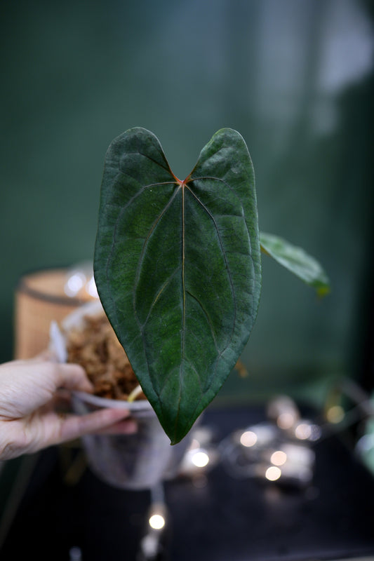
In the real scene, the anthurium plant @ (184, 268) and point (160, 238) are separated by 2.8 centimeters, point to point.
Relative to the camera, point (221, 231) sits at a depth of 38.3 centimeters.
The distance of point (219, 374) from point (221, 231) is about 10.2 centimeters.
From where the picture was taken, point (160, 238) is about 38.7 centimeters away.
